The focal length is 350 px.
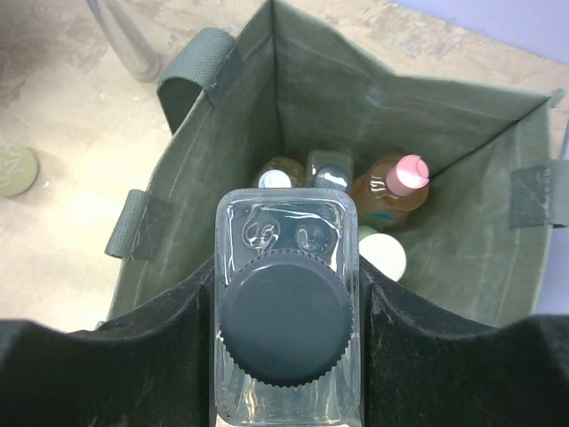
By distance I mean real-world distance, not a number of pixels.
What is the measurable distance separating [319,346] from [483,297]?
19.5 centimetres

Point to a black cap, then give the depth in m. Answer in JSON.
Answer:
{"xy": [284, 311], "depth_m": 0.089}

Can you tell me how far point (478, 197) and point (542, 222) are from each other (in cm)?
7.6

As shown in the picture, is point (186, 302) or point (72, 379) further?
point (186, 302)

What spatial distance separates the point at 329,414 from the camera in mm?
105

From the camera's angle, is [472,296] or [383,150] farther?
[383,150]

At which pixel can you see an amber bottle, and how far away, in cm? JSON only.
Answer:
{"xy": [392, 191], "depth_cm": 32.9}

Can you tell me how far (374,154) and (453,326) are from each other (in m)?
0.34

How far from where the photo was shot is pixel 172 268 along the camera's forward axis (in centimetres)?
25.2

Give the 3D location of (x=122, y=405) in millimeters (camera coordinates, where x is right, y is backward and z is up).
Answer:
(-26, -54, -29)

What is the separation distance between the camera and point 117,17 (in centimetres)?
39.8

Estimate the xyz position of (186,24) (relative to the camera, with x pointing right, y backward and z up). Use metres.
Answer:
(-0.165, -0.547, 0.306)

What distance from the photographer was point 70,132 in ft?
1.68

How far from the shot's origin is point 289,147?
1.467 ft

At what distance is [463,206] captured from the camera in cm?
30.0

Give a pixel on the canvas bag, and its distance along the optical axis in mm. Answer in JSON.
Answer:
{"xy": [293, 81], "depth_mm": 304}

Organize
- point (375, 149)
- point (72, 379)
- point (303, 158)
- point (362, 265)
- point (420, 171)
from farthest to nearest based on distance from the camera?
point (303, 158)
point (375, 149)
point (420, 171)
point (362, 265)
point (72, 379)

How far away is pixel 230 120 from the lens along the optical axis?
279 mm

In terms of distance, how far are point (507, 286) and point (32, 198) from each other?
583mm

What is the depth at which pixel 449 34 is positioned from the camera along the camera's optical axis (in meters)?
0.56
